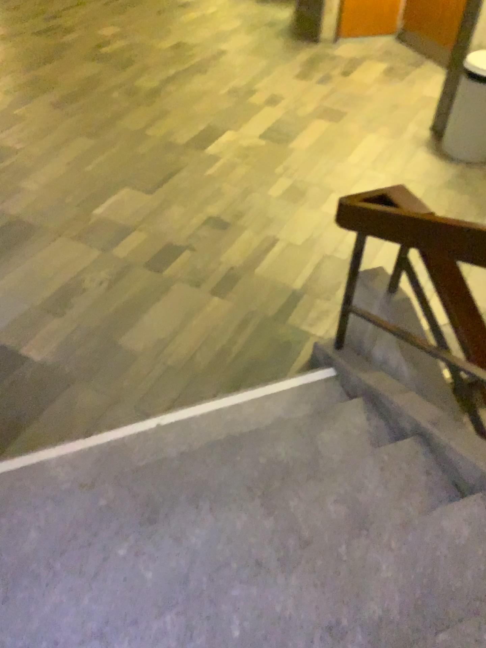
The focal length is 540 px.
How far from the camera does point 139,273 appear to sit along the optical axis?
3.38 metres

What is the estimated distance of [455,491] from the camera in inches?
72.0

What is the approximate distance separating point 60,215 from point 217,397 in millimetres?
1998

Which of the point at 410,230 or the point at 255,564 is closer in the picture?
the point at 255,564

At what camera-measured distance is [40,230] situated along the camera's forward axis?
12.1 ft

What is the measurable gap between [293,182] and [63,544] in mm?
3182

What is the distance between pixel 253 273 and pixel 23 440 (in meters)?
1.66

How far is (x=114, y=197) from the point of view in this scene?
400 centimetres

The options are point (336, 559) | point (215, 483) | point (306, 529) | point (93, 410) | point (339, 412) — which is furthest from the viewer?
point (93, 410)

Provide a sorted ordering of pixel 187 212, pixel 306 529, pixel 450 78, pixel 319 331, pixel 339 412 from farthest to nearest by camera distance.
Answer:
pixel 450 78, pixel 187 212, pixel 319 331, pixel 339 412, pixel 306 529

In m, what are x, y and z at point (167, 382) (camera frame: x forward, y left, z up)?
(2.76, 0.38, -0.33)

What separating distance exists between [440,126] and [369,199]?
9.08 feet

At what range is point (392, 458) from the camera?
2029mm

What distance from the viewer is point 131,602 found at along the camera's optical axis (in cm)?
157

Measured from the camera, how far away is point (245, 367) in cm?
283

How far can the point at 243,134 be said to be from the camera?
4.77 metres

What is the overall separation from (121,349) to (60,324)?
41 cm

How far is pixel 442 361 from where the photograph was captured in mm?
1908

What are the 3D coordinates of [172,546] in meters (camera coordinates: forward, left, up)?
(1.72, 0.22, -0.73)

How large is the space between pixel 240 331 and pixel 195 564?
1546mm

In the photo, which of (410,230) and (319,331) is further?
(319,331)

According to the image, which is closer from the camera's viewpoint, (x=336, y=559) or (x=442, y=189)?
(x=336, y=559)

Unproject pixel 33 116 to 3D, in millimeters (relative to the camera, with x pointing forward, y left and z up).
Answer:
(4984, 1940, 1863)
